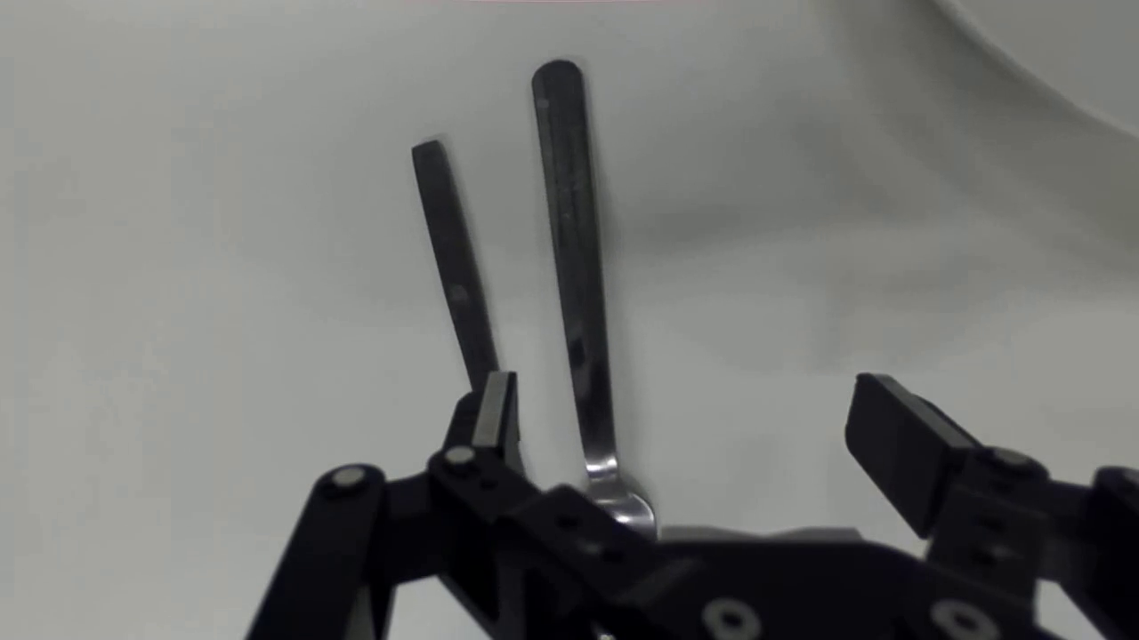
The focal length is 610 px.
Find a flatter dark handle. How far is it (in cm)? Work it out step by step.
Position in the image: (559, 85)
Opposite edges: (555, 60), (601, 472)
Apparent span = √((601 − 555)² + (472 − 60)²) = 415 px
Physical span ≈ 12.6 cm
Distance from the camera = focal length × physical span / apparent span = 610 × 12.6 / 415 = 18.5 cm
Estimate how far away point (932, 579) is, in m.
0.08
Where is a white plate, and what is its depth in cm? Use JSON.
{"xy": [1065, 38], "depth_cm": 15.3}
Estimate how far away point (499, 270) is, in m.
0.19
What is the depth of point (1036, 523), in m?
0.09
